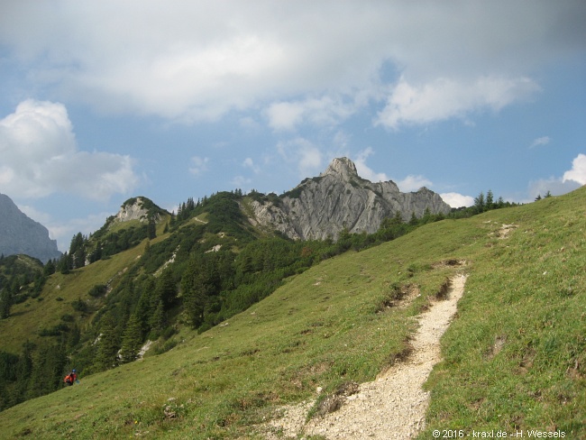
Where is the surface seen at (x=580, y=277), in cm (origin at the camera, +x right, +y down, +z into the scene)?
(1347, 268, 1827)

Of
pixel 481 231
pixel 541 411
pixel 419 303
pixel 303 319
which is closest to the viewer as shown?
pixel 541 411

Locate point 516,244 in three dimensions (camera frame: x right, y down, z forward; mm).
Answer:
(20894, 2322, 36469)

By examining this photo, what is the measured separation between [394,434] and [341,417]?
7.73ft

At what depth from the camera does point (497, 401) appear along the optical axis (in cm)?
1152

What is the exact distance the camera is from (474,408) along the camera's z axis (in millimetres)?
11719

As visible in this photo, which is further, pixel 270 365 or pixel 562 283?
pixel 270 365

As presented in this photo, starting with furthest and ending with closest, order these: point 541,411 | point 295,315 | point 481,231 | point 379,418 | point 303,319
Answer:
point 481,231, point 295,315, point 303,319, point 379,418, point 541,411

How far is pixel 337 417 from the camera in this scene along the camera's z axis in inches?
571

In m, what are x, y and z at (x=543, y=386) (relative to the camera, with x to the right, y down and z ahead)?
(7.26, 4.82, 11.30)

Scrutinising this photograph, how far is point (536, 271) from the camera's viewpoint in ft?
74.7

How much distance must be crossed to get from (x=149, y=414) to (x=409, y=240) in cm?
6261

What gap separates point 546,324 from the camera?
14352 mm

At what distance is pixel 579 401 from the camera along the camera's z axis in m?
10.1

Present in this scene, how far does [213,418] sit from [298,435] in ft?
15.3

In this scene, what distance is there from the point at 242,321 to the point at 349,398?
43.8m

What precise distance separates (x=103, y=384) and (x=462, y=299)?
4021 centimetres

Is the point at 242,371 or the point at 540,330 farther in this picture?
the point at 242,371

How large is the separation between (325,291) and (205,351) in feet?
68.3

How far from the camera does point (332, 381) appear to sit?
18.0m

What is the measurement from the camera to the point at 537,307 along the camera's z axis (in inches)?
662

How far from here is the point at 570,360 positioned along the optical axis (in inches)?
467

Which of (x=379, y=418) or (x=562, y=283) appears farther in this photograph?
(x=562, y=283)
